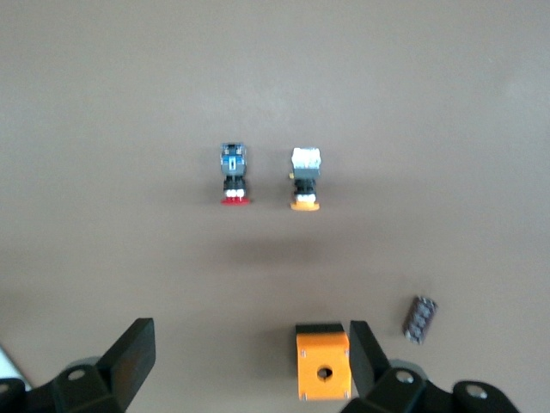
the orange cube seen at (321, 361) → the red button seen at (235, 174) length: 11 inches
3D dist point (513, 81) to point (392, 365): 19 inches
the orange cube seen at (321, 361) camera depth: 18 inches
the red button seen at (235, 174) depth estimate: 17 inches
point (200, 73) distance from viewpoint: 17 inches
